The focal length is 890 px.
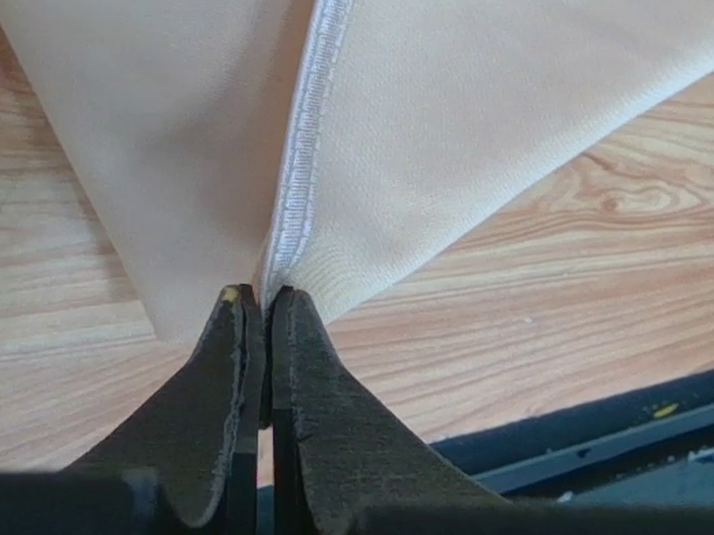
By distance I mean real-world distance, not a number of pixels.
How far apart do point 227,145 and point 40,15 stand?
4.3cm

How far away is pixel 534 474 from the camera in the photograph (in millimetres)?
314

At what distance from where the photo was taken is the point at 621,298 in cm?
29.3

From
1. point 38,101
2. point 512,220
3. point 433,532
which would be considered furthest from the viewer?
point 512,220

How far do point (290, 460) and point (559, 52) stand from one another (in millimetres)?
152

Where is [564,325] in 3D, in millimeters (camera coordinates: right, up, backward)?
(63, -17, -283)

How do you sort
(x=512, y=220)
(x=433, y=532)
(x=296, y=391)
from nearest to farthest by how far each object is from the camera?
(x=433, y=532) → (x=296, y=391) → (x=512, y=220)

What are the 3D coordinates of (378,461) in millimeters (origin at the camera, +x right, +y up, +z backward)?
(2, -17, -80)

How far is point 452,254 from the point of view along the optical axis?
239mm

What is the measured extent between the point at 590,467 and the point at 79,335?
0.692 feet

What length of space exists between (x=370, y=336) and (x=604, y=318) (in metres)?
0.094

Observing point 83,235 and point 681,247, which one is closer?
point 83,235

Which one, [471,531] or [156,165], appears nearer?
[471,531]

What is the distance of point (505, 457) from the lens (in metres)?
0.299

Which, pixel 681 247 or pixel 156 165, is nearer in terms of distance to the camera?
pixel 156 165

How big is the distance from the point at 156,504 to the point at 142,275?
0.481ft

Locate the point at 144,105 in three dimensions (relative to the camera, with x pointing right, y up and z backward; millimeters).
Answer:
(-40, 30, -161)

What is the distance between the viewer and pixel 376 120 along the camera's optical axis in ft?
0.616

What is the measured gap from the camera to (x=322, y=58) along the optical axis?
6.76 inches

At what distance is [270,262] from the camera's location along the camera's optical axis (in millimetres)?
158

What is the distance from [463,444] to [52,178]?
0.164 m

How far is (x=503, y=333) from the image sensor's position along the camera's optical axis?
0.876 ft

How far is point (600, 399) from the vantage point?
314mm
